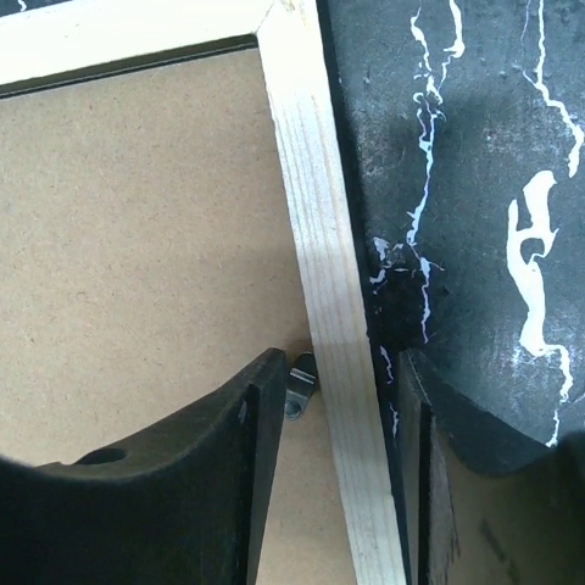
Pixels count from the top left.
fingers to the brown backing board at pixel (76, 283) forward along the approach axis - 2.2 centimetres
sideways move to the brown backing board - 7.8 centimetres to the left
